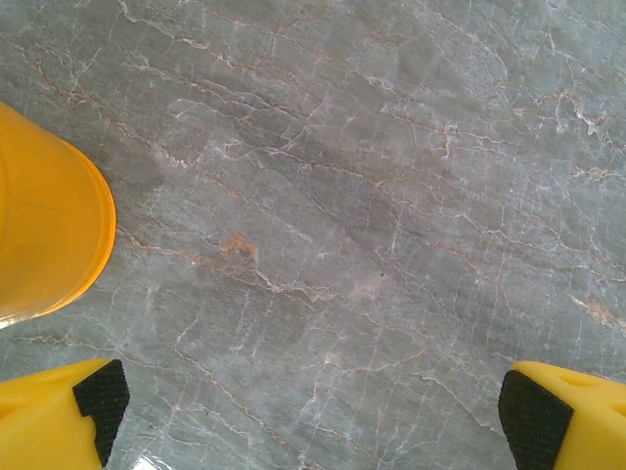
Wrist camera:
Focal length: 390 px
the spot at pixel column 79, row 303 distance to camera ... 19.0 centimetres
the spot at pixel column 496, row 315 vs the spot at pixel column 527, row 444 farther ... the spot at pixel column 496, row 315
the spot at pixel column 79, row 303 / the spot at pixel column 496, row 315 distance ... 23.7 centimetres
camera-to-spot at pixel column 67, row 41 distance ... 19.3 centimetres
